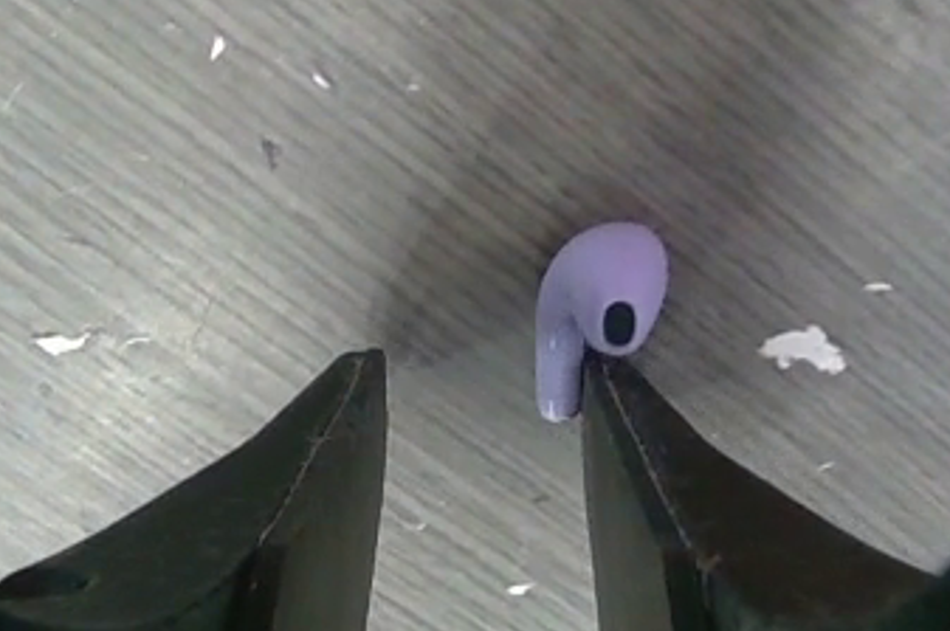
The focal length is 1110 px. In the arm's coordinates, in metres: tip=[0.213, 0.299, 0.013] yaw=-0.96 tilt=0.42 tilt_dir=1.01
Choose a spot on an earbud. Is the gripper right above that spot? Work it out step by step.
Earbud: pixel (604, 285)
Spot straight below the gripper: (485, 364)
Gap right in the picture ≈ 0.016 m
Gap up in the picture ≈ 0.019 m
Picture right, in the arm's axes = (cos(yaw), sin(yaw)) = (cos(-0.96), sin(-0.96)) = (0.574, -0.819)
Picture up, in the arm's axes = (-sin(yaw), cos(yaw)) = (0.819, 0.574)
Move = gap right × picture right + gap up × picture up = 0.016 × (0.574, -0.819) + 0.019 × (0.819, 0.574) = (0.025, -0.002) m
New position = tip + move = (0.213, 0.299) + (0.025, -0.002) = (0.238, 0.297) m
Distance to move = √(0.025² + (-0.002)²) = 0.025 m
Lined up (within 0.02 m)? 0.025 ≥ 0.02, so no
